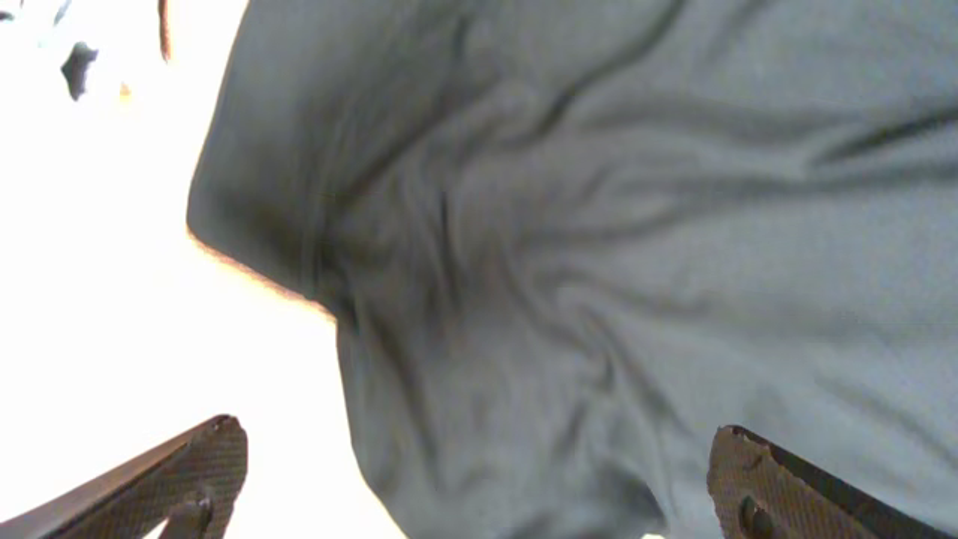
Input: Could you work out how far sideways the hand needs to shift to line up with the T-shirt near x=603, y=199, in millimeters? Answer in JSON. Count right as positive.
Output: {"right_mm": 64}
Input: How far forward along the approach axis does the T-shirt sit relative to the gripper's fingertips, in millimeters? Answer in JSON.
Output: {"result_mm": 170}
